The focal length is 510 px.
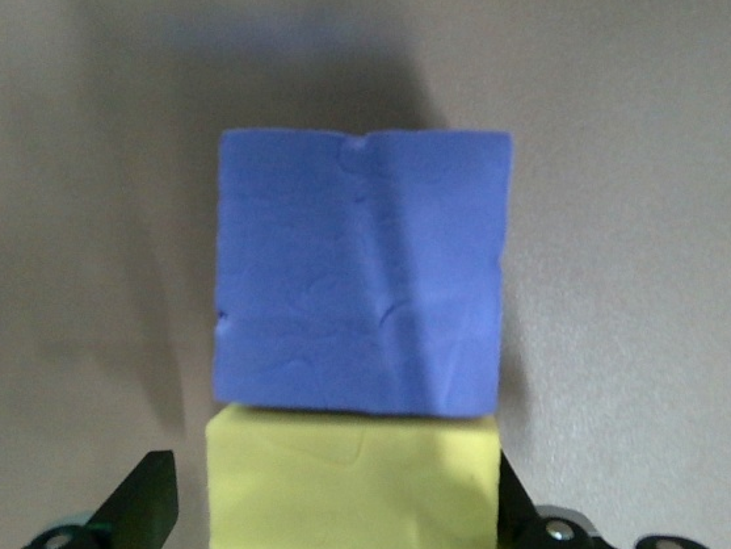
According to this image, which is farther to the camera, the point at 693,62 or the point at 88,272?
the point at 88,272

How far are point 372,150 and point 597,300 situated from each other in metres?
0.095

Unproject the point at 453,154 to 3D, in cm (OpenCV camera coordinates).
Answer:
(1.7, -2.4, 10.0)

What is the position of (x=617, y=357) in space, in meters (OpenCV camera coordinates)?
(0.078, 0.026, 0.157)

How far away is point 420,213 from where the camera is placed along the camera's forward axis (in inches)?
4.00

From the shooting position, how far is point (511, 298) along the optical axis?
0.158 metres

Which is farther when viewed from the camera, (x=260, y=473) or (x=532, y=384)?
(x=532, y=384)

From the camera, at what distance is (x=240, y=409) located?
4.36 inches

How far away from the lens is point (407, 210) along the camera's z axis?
102mm

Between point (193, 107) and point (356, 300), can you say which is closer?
point (356, 300)

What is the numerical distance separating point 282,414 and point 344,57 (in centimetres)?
11.0

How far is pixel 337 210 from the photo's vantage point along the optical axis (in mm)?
103

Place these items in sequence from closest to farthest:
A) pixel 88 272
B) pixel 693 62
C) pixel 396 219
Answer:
pixel 396 219 → pixel 693 62 → pixel 88 272

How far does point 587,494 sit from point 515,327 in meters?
0.058

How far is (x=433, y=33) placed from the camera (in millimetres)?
155

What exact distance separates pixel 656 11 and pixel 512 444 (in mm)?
138

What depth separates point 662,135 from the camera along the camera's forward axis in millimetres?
151

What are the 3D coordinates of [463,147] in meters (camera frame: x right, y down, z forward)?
(0.019, -0.025, 0.100)

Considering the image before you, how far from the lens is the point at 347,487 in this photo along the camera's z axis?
0.104 meters

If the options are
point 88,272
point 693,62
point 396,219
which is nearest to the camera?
point 396,219

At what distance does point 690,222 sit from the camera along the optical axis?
0.499 ft
